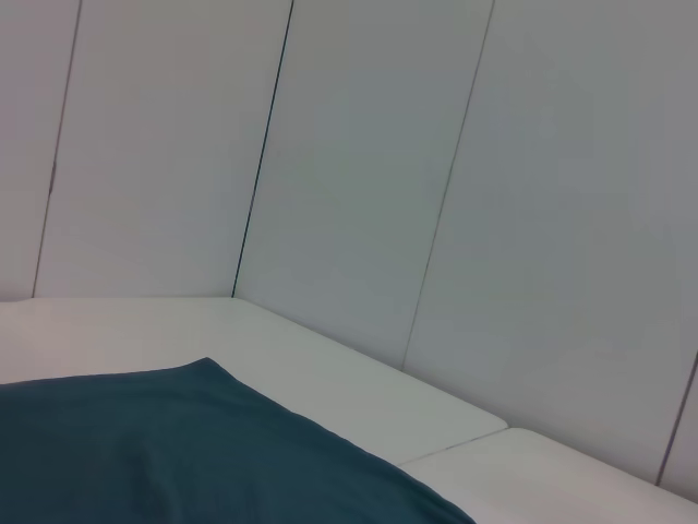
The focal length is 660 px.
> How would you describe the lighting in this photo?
The lighting is rather dim and fairly even, with no strong highlights.
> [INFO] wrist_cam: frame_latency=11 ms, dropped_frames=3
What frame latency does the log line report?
11 ms
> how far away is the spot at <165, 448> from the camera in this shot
Roughly 0.594 metres.
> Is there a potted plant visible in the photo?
No, there is no potted plant visible in the photo.
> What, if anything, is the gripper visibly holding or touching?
Nothing visible
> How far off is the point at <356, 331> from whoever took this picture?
Roughly 1.088 metres.
